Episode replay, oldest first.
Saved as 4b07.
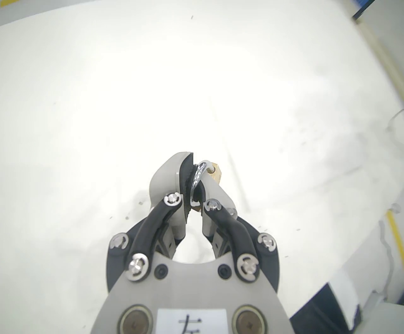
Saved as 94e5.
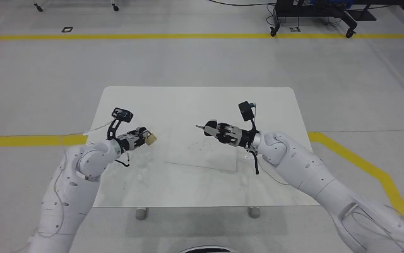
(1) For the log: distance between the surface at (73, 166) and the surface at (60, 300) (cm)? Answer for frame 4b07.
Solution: 16.3
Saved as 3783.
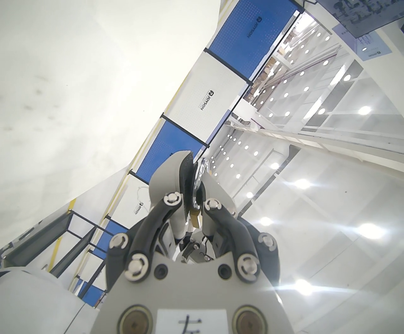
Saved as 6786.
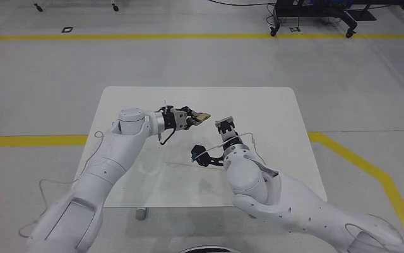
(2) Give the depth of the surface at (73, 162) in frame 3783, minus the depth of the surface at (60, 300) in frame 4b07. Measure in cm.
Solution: 10.0
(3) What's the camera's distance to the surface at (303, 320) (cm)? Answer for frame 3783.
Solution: 502.6
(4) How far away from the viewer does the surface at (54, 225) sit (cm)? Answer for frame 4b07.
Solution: 17.1
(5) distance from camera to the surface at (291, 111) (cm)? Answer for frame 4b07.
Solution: 27.8
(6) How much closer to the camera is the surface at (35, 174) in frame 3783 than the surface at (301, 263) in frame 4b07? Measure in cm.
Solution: 5.0
